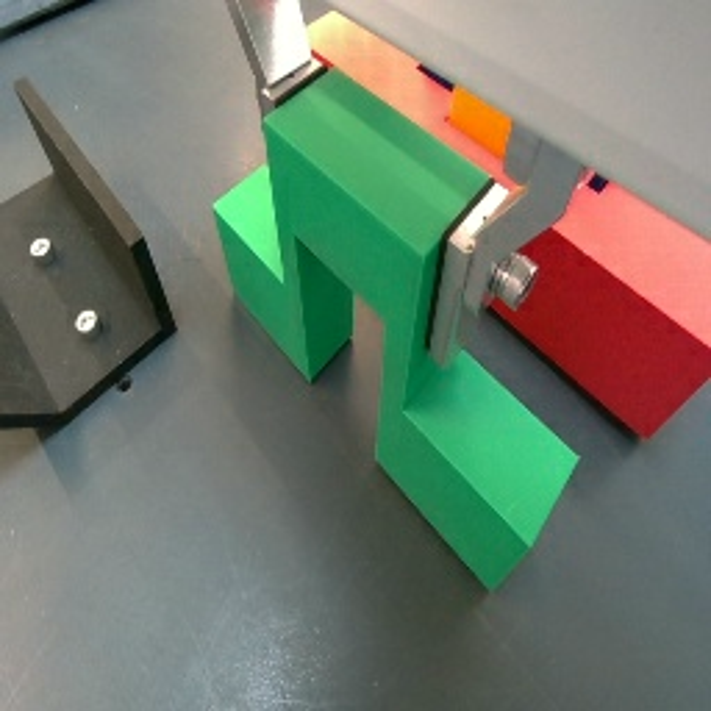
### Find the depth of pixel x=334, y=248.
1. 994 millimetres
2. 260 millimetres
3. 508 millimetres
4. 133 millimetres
4

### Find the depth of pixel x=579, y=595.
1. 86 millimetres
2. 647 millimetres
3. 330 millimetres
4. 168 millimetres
4

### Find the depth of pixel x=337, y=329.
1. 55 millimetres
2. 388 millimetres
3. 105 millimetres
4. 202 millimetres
4

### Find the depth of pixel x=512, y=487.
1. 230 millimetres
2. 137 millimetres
2

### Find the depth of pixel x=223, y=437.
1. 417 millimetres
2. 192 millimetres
2

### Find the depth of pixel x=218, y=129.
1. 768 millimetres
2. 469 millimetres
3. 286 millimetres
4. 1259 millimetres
3

